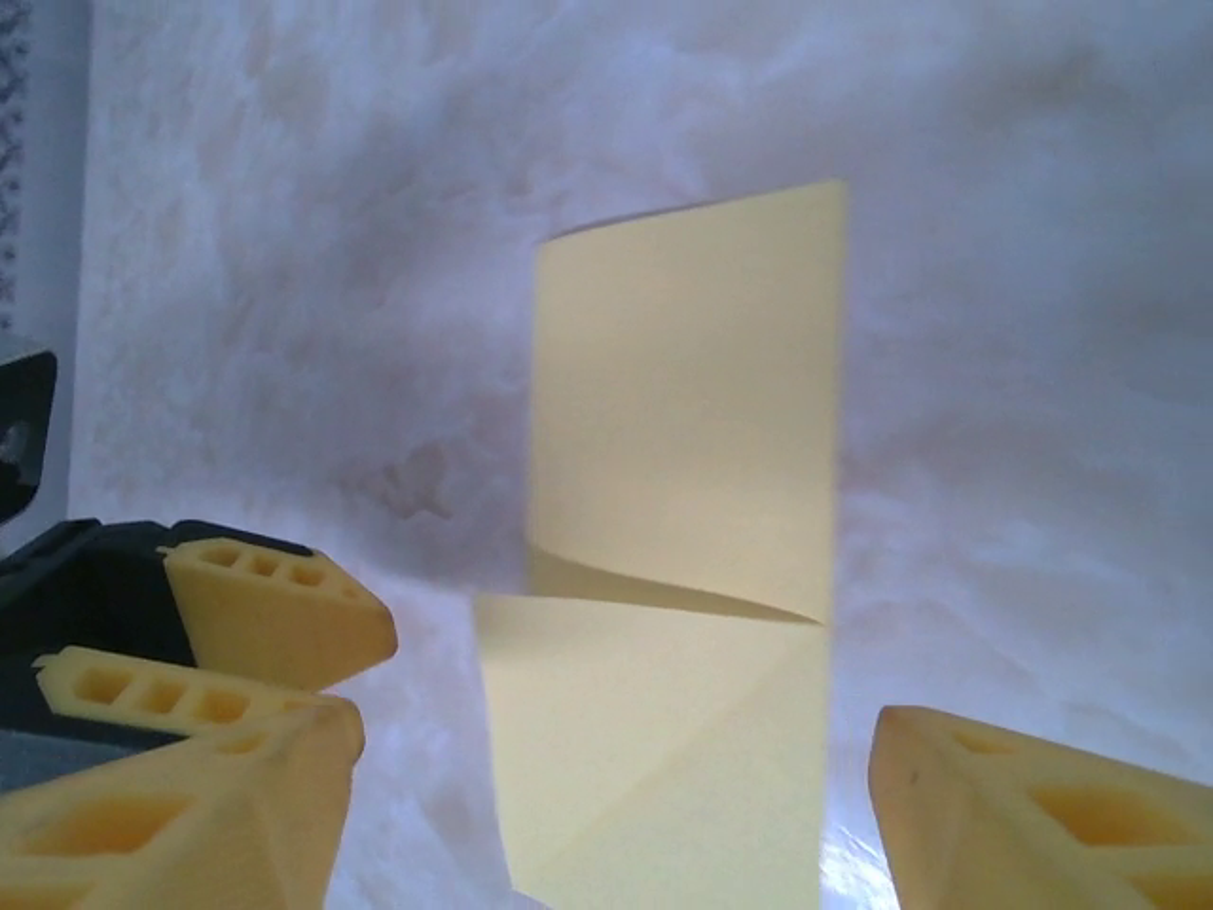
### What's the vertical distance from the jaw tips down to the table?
Around 3.3 inches.

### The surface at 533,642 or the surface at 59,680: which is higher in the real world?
The surface at 59,680.

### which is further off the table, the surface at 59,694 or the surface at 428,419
The surface at 59,694.

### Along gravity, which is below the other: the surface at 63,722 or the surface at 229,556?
The surface at 229,556.

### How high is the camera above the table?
Around 6.1 inches.

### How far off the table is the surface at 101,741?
Around 4.5 inches.

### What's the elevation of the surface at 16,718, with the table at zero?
Around 4.9 inches.

